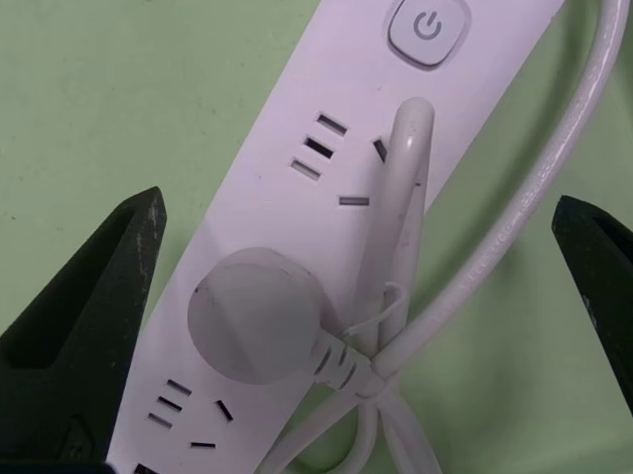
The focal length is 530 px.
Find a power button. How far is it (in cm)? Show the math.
Location: (427, 24)
Endpoints: (398, 6), (456, 42)
Span in pixels = sqrt((456 - 398)**2 + (42 - 6)**2) = 68 px
Actual span ~ 1.5 cm
Depth = focal length * actual span / span in pixels = 530 * 1.5 / 68 = 11.7 cm
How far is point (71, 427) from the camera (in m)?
0.074
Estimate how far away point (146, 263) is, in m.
0.114
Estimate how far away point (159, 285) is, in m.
0.174
